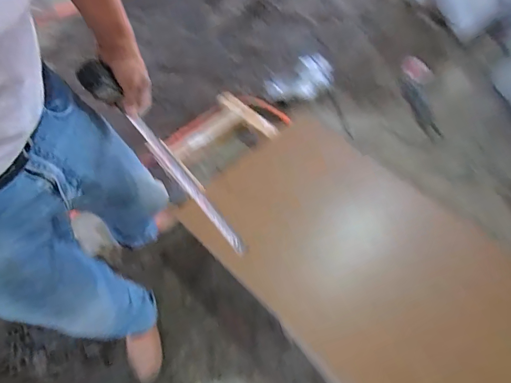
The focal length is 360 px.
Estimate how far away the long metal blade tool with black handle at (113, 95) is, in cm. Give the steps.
Edges: (79, 66), (244, 244)
Physical span ≈ 39.0 cm
Apparent span = sqrt((244 - 79)^2 + (244 - 66)^2) = 243 px
Distance from the camera = focal length * physical span / apparent span = 360 * 39.0 / 243 = 57.8 cm
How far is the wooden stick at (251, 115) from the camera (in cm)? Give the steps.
Edges: (219, 94), (275, 135)
Physical span ≈ 27.2 cm
Apparent span = sqrt((275 - 219)^2 + (135 - 94)^2) = 69 px
Distance from the camera = focal length * physical span / apparent span = 360 * 27.2 / 69 = 141.9 cm
